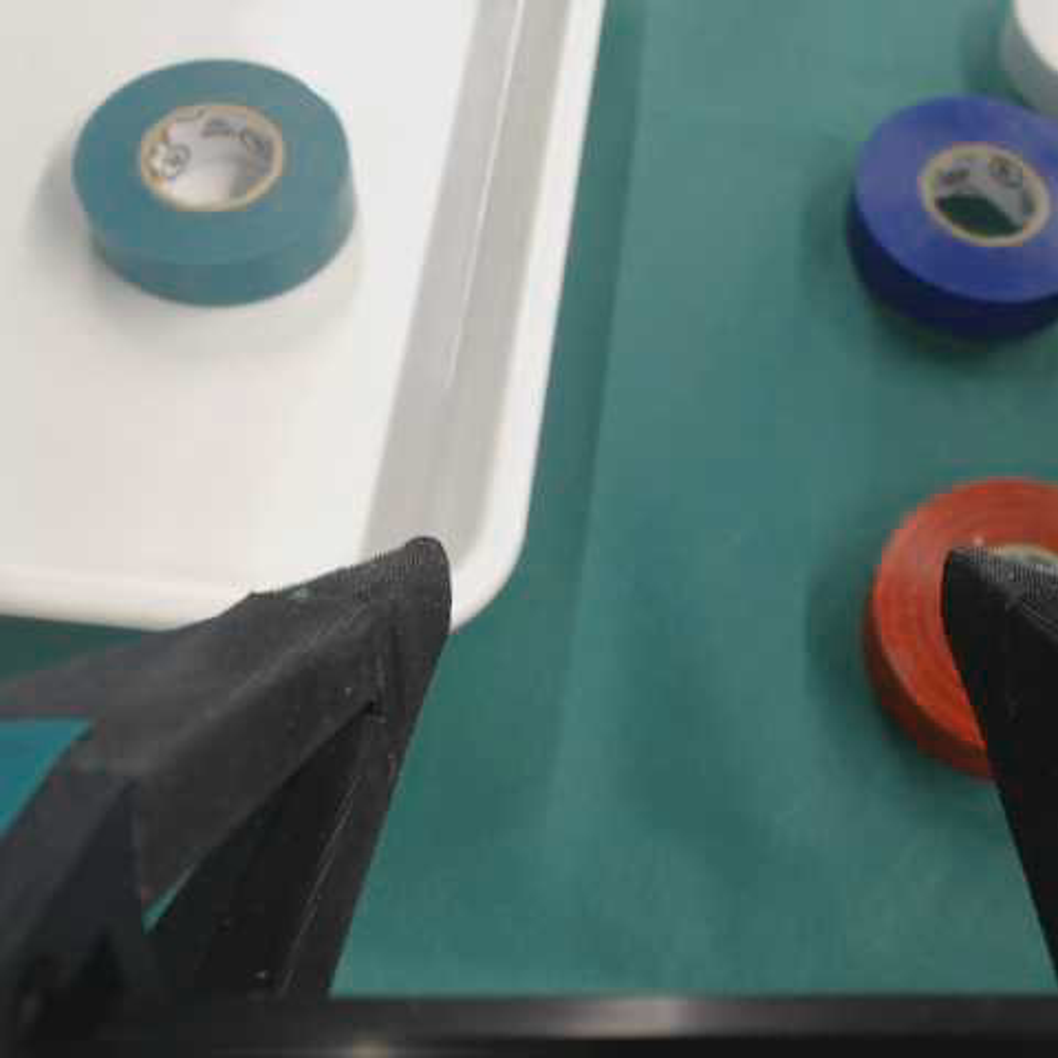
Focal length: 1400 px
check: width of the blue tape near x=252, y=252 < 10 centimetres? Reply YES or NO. YES
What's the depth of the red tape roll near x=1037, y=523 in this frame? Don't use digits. Thirty-five centimetres
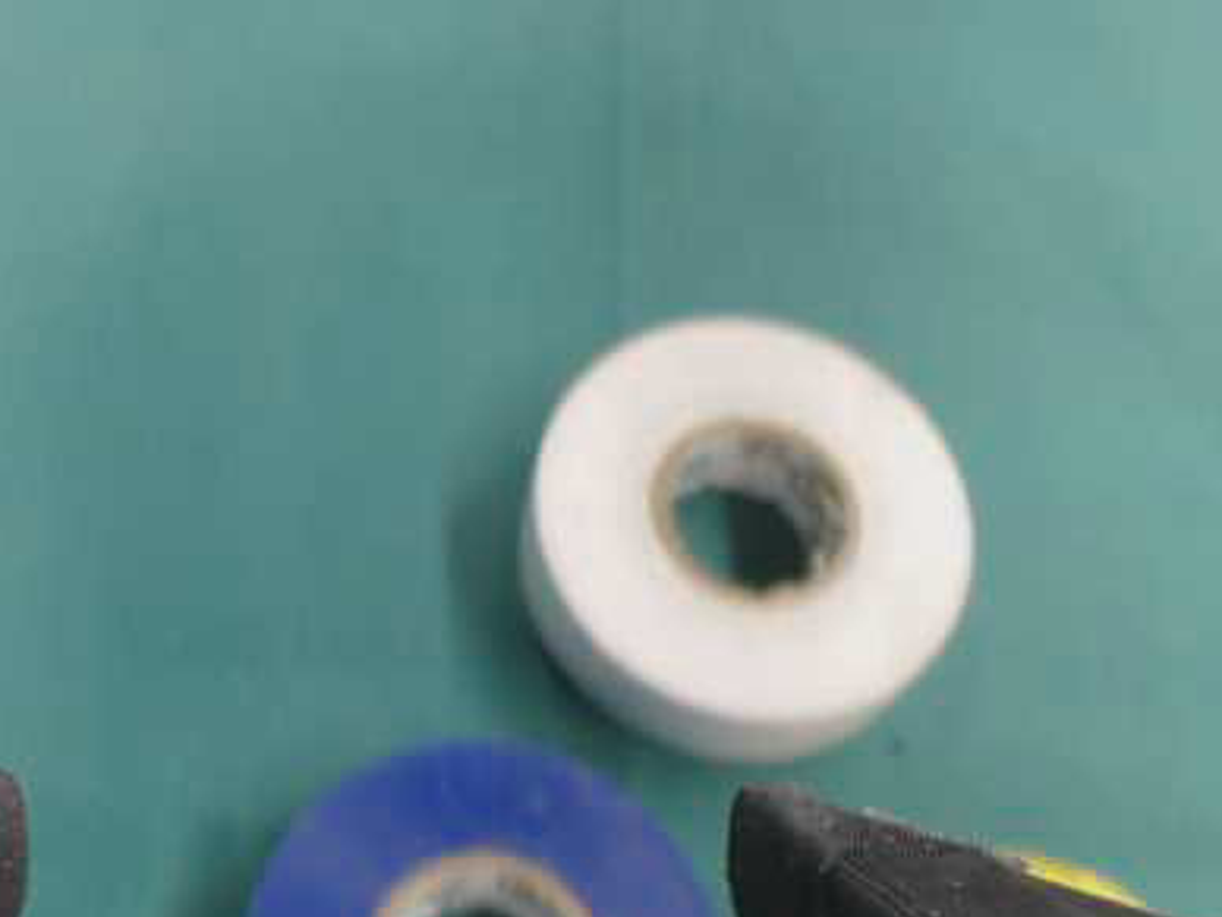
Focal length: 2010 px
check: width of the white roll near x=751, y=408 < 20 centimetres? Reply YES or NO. YES
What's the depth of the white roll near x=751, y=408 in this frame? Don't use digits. Thirty-five centimetres
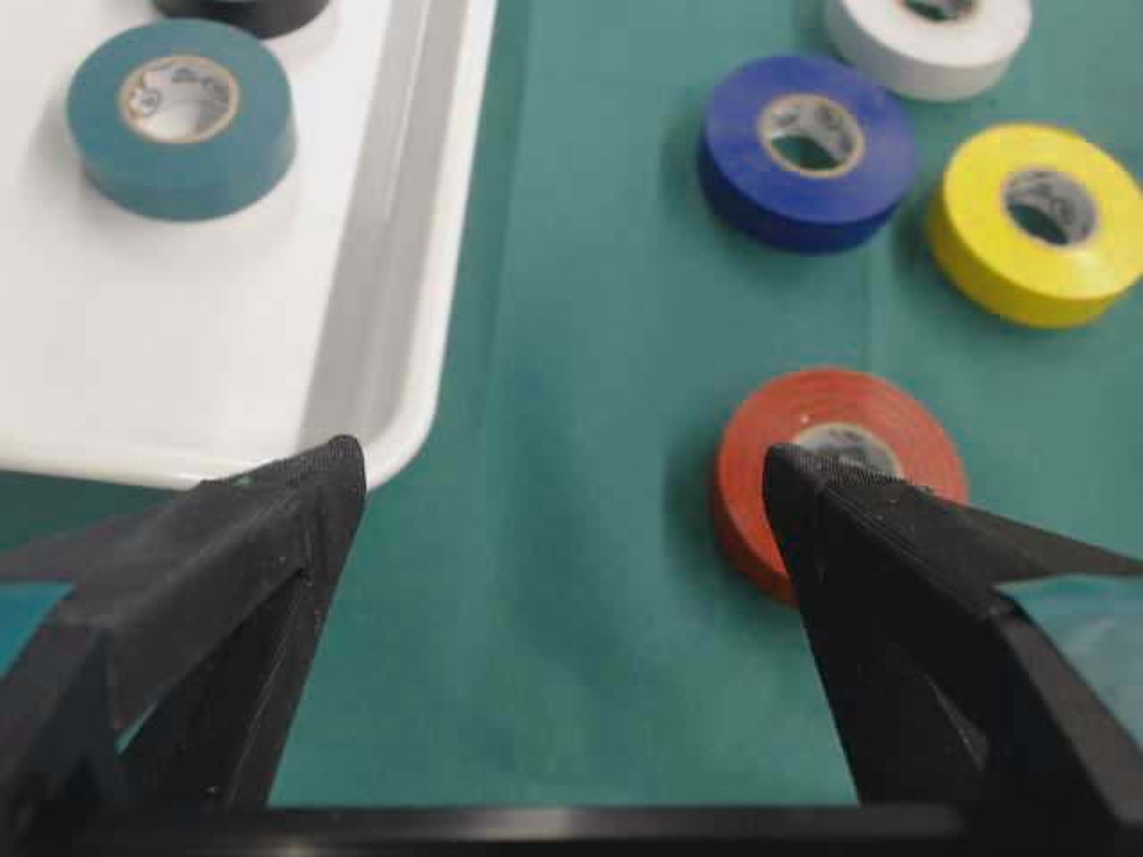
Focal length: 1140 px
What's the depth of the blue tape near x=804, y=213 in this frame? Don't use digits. Thirty-eight centimetres
